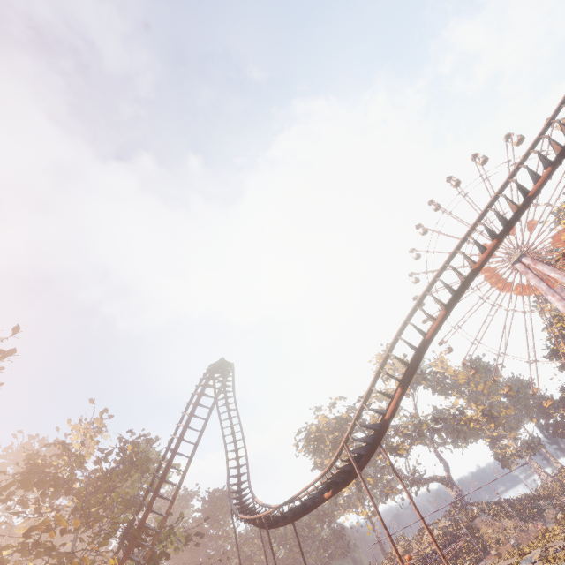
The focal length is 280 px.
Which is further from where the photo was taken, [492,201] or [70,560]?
[70,560]

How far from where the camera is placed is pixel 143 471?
81.5ft

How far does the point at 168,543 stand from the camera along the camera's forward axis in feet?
72.4

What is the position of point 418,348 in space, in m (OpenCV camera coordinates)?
(6.85, 3.33, 14.29)

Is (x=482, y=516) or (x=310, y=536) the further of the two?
(x=310, y=536)

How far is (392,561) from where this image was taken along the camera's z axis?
47.4 meters

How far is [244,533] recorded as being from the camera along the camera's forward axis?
219 feet

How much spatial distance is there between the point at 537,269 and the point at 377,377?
46.2m

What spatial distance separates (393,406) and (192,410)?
15716 millimetres

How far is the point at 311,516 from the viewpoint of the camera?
222 feet

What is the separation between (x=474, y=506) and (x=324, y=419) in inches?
1055

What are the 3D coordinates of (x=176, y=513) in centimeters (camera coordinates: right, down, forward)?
(-2942, 6384, 7812)

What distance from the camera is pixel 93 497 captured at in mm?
19844

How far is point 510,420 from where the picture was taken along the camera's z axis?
68438 millimetres

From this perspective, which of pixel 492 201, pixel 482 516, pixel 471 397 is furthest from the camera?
pixel 471 397

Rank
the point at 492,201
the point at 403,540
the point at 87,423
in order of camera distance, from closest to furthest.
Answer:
the point at 492,201, the point at 87,423, the point at 403,540

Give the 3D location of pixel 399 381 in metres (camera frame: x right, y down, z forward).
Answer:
(5.79, 4.92, 13.98)

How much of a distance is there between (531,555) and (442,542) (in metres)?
17.3

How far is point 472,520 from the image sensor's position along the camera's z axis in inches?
1674

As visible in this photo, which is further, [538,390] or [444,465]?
[444,465]

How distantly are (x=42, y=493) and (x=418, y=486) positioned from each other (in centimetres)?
6112

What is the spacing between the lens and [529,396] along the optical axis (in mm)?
75312

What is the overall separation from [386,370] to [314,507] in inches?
2111
